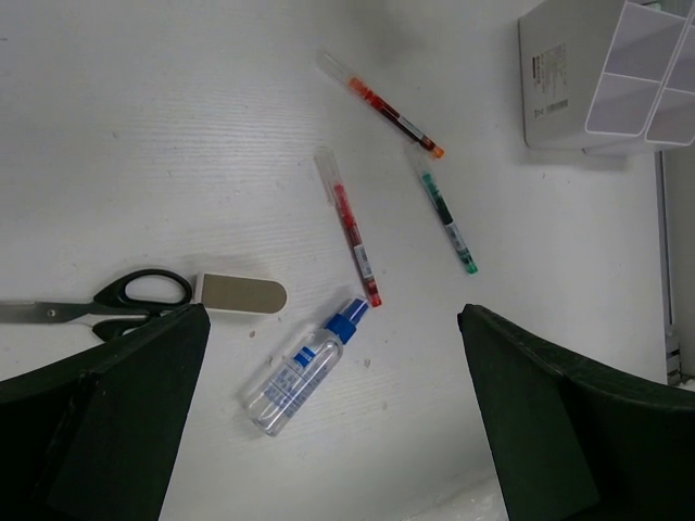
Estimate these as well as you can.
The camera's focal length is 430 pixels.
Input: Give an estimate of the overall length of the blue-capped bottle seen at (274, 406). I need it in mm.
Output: Somewhere around 127mm.
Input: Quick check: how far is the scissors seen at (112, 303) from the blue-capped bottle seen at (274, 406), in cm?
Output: About 13.5cm apart.
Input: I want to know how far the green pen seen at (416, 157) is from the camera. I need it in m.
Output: Around 0.399m.
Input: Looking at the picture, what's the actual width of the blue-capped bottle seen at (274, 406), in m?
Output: Just about 0.031m.
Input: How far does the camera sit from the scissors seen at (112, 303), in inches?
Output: Close to 11.3in.
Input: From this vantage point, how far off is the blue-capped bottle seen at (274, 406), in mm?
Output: It's 316mm away.
